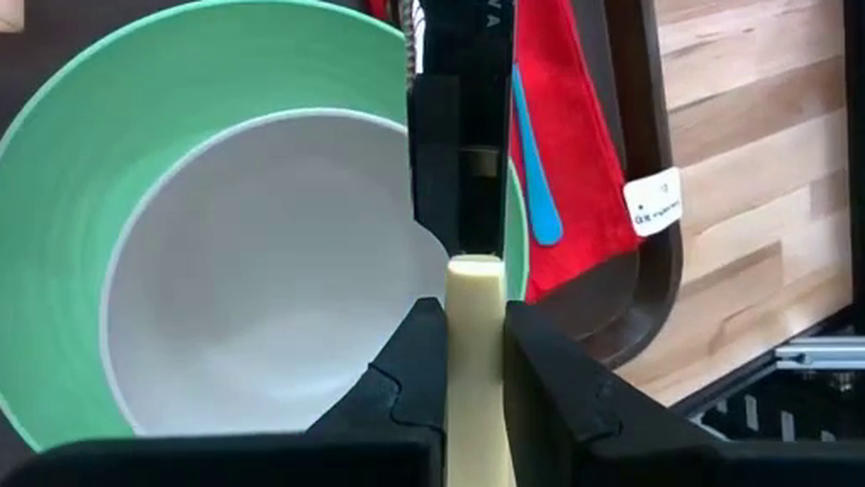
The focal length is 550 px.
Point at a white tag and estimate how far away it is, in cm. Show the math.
Pixel: (653, 202)
Endpoints: (648, 177), (666, 228)
Size in pixels = √((666 − 648)² + (228 − 177)²) = 54 px
Actual size ≈ 3.6 cm
Depth = focal length × actual size ÷ size in pixels = 550 × 3.6 ÷ 54 = 36.7 cm
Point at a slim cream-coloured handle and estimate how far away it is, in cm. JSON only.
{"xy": [475, 369], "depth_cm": 9.7}
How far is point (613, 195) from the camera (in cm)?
35.2
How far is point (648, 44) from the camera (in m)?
0.338
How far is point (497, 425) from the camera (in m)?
0.098
